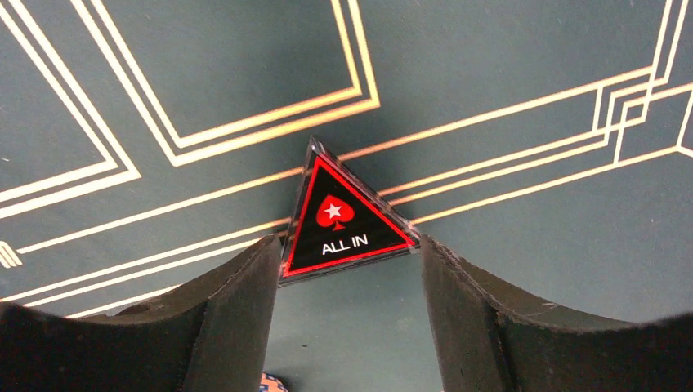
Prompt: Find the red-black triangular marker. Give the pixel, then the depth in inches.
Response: [343, 216], 6 in

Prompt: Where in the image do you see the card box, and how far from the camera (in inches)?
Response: not in view

